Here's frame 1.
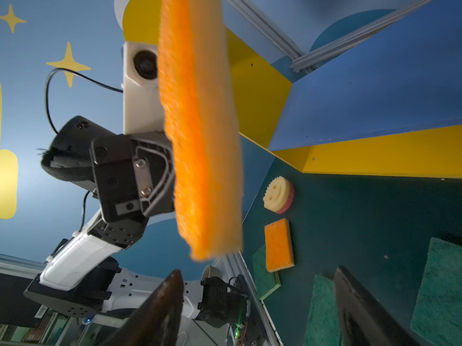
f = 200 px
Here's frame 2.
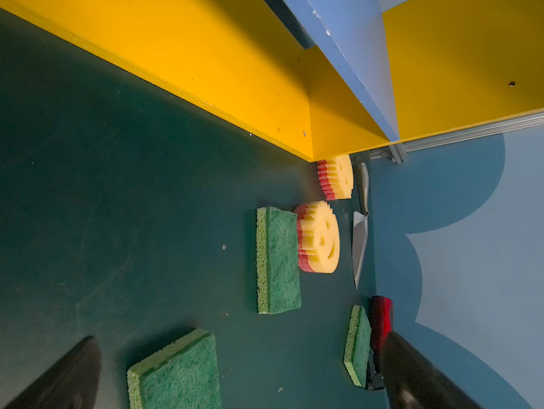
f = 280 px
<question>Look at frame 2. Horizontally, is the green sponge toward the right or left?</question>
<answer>left</answer>
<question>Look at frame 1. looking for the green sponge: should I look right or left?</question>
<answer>right</answer>
